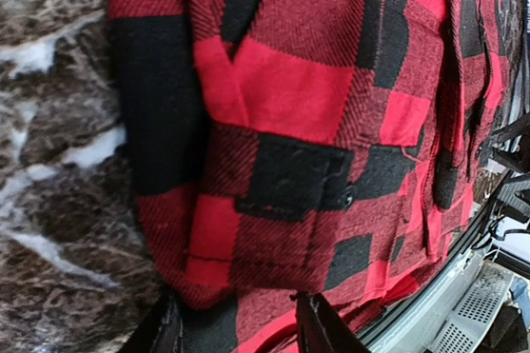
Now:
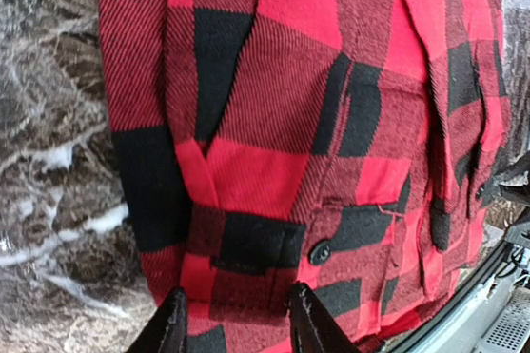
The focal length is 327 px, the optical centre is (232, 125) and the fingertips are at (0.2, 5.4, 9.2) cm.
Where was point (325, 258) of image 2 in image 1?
[348, 206]
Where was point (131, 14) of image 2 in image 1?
out of view
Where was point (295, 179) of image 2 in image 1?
[339, 96]
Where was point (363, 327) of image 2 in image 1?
[370, 291]
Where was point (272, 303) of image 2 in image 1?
[310, 257]
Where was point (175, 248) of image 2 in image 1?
[185, 189]
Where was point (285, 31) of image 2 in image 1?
out of view
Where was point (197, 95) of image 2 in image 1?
out of view
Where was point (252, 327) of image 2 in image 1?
[266, 294]
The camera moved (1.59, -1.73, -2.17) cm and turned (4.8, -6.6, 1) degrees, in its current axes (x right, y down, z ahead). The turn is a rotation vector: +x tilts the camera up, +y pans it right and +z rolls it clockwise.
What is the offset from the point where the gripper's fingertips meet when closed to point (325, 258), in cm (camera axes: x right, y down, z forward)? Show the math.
Match in image 1: (348, 206)
Lens distortion: significant, but it mostly cancels in the depth
Without the rotation = (348, 206) rotated by (-4.8, 6.6, -1) degrees = (398, 238)
Shift in x = 398 - 325 = 73 px
Pixels from centre = 398 - 232 = 166 px
Depth = (focal length * move right - pixels from centre * move ahead) / shift = (327 * 1.59 - 166 * (-2.17)) / 73 = (519.93 - (-360.22)) / 73 = 880.15 / 73 = 12.1 cm
Right of the camera: about 3.8 cm
Down from the camera: about 5.3 cm
From the fingertips = (right, down, depth) - fingertips = (3.8, 5.3, 12.1) - (0.2, 5.4, 9.2) = (3.6, -0.1, 2.9) cm
Is that point where the fingertips would close? no
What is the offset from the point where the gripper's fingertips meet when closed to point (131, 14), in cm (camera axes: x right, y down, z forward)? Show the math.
Match in image 1: out of view, so can't triangulate
Depth by eye: about 7.8 cm
Right of the camera: about -2.6 cm
Down from the camera: about -2.9 cm
From the fingertips = (right, down, depth) - fingertips = (-2.6, -2.9, 7.8) - (0.2, 5.4, 9.2) = (-2.8, -8.3, -1.4) cm
Is that point where the fingertips would close? no
